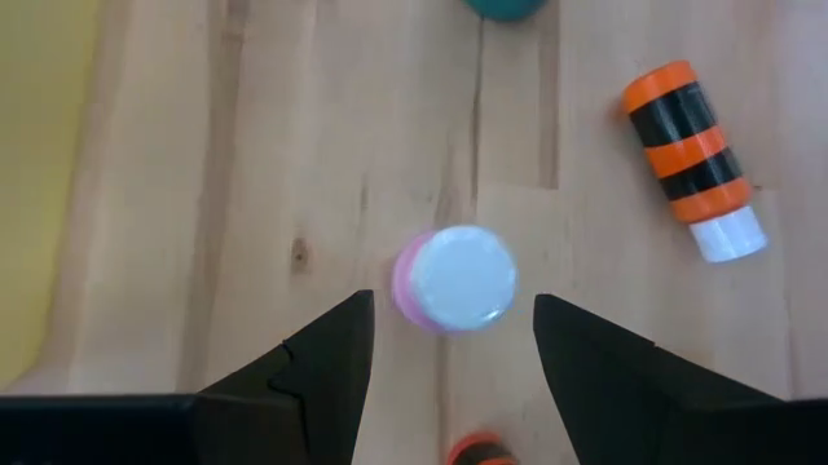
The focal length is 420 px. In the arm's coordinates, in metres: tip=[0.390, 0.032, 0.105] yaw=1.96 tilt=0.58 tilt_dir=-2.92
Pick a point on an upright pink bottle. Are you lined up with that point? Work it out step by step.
Upright pink bottle: pixel (453, 277)
Where the gripper would land: (456, 309)
Gap right in the picture ≈ -0.002 m
Gap up in the picture ≈ 0.007 m
Picture right, in the arm's axes = (cos(yaw), sin(yaw)) = (cos(1.96), sin(1.96)) = (-0.379, 0.925)
Picture up, in the arm's axes = (-sin(yaw), cos(yaw)) = (-0.925, -0.379)
Move = gap right · picture right + gap up · picture up = -0.002 · (-0.379, 0.925) + 0.007 · (-0.925, -0.379) = (-0.006, -0.005) m
Goal = tip + move = (0.390, 0.032) + (-0.006, -0.005) = (0.384, 0.027) m
Length of the move = √((-0.006)² + (-0.005)²) = 0.008 m
Lined up (within 0.02 m)? 0.008 < 0.02, so yes
